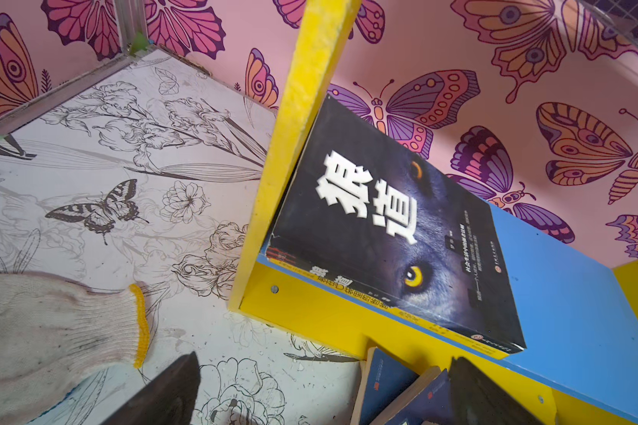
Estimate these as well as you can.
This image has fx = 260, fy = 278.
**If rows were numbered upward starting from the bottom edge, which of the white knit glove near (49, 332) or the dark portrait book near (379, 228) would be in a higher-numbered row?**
The dark portrait book.

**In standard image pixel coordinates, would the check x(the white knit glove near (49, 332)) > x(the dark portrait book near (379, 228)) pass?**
No.

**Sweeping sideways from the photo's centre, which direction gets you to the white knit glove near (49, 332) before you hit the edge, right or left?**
Left.

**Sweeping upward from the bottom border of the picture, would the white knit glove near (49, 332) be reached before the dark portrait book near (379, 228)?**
Yes.

